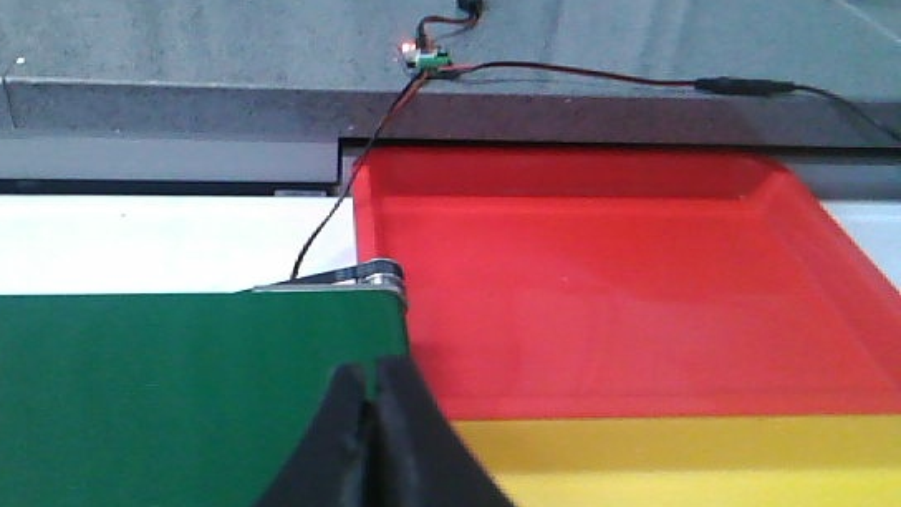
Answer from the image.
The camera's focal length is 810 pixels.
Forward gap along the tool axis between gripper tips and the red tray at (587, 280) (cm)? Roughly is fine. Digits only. 39
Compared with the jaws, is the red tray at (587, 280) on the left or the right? right
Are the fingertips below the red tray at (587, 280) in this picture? yes
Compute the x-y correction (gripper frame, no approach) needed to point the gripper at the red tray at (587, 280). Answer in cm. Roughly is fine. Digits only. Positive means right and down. [15, 17]
